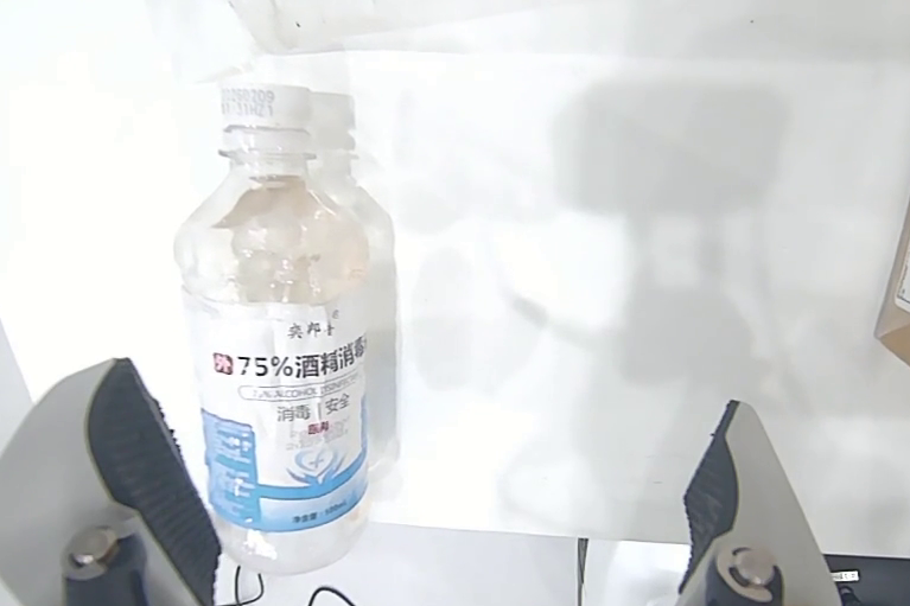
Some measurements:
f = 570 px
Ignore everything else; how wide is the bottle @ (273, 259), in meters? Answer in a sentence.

The real width of the bottle @ (273, 259) is roughly 0.061 meters.

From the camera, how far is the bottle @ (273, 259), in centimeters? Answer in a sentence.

The z-distance from the camera to the bottle @ (273, 259) is 18.3 centimeters.

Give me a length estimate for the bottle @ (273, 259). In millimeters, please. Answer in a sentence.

From one end to the other, the bottle @ (273, 259) is roughly 175 millimeters.

